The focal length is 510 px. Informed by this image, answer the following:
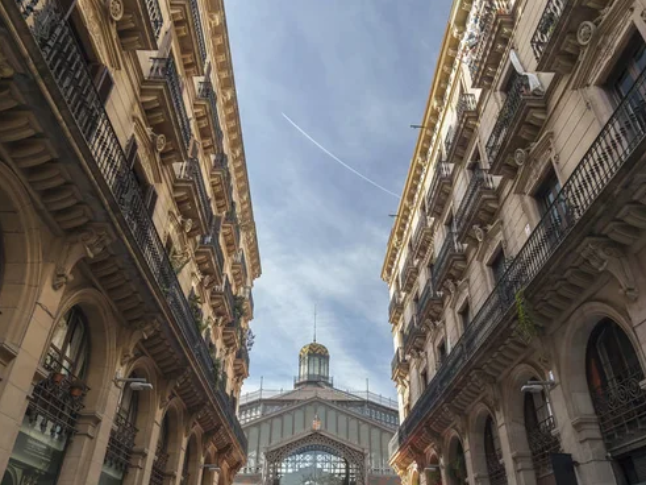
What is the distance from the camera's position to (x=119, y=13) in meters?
11.6

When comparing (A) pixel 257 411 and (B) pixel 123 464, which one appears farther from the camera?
(A) pixel 257 411

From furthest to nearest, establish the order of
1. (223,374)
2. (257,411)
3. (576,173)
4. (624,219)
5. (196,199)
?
(257,411) → (223,374) → (196,199) → (576,173) → (624,219)

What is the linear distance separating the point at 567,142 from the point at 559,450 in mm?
7315

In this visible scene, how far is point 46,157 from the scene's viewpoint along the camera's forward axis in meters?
7.90

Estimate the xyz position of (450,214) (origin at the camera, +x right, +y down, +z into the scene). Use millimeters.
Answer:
(5402, -1194, 21318)

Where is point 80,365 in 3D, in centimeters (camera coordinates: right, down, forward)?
(-524, 267, 1120)

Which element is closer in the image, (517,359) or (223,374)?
(517,359)

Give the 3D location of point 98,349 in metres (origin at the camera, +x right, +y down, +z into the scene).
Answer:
(-4.99, 2.38, 11.46)

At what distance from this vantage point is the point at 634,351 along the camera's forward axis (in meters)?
9.73

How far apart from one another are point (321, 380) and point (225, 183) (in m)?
49.0

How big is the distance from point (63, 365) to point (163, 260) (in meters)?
3.78

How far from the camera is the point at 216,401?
19.6m

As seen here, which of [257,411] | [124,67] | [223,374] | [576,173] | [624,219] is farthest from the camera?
[257,411]

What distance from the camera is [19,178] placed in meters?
8.11

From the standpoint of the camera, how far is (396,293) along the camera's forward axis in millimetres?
32580

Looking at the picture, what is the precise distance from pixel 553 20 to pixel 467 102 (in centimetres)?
722

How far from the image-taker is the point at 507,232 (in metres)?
15.3

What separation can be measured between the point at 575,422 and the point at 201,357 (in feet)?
38.7

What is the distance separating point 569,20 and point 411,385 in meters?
21.1

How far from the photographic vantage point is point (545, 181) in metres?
13.3

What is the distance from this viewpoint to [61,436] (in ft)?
34.3
